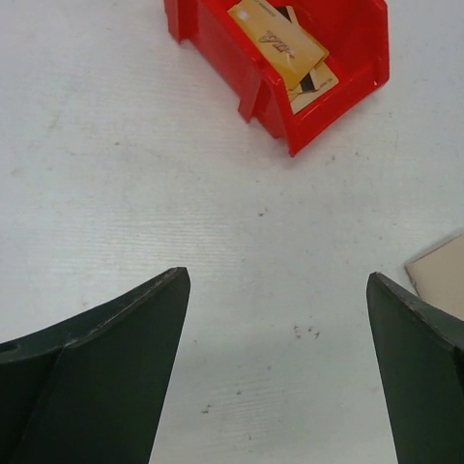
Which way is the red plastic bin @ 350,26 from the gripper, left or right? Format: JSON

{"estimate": "right"}

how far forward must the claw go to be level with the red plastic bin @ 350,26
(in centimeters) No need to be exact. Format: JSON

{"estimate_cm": 26}

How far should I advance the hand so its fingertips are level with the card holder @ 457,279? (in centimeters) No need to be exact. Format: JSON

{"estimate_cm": 11}

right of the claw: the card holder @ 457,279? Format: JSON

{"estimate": true}

